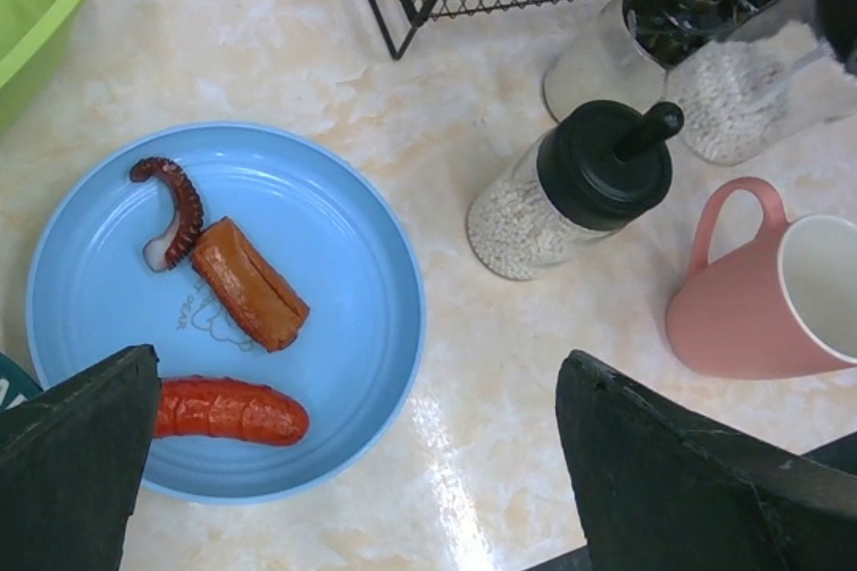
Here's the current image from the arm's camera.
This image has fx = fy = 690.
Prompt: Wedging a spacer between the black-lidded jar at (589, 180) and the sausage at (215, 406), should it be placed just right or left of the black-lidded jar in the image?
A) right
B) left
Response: B

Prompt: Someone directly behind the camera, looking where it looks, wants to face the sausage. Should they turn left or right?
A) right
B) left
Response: B

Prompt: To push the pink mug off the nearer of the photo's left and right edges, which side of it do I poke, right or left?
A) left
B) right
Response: A

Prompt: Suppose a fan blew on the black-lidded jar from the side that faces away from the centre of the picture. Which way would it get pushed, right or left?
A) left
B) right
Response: A

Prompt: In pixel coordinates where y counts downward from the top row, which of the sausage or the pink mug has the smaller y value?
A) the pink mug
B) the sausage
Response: A

